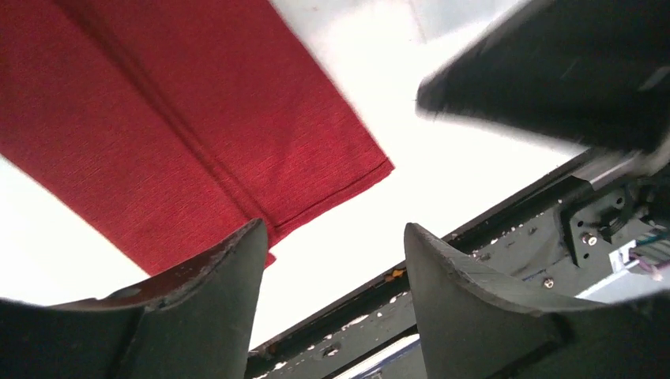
left or right for the folded napkin seen at 197,119
It's left for the folded napkin seen at 197,119.

How far must the jaws travel forward to reach the level of the folded napkin seen at 197,119 (inches)? Roughly is fine.
3 inches.

